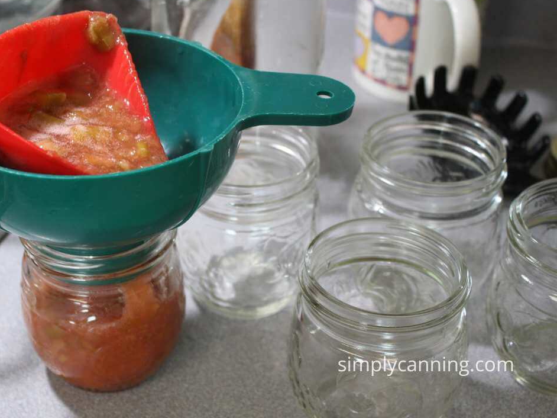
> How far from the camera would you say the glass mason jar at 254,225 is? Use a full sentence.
The glass mason jar at 254,225 appears at a camera distance of 0.608 m.
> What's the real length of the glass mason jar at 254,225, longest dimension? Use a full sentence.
Taking its longest dimension, the glass mason jar at 254,225 measures about 0.109 m.
